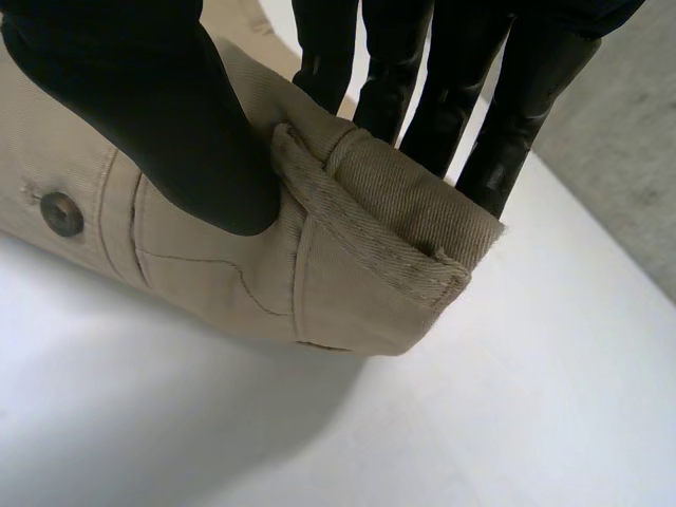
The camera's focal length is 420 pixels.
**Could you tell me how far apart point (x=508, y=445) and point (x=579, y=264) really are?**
Approximately 32.8 cm.

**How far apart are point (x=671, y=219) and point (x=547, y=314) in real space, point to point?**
35.3 cm

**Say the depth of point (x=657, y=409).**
37.3 cm.

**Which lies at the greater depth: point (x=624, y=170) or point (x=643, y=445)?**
My answer is point (x=624, y=170).

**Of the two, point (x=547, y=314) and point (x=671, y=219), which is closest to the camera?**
I'd say point (x=547, y=314).

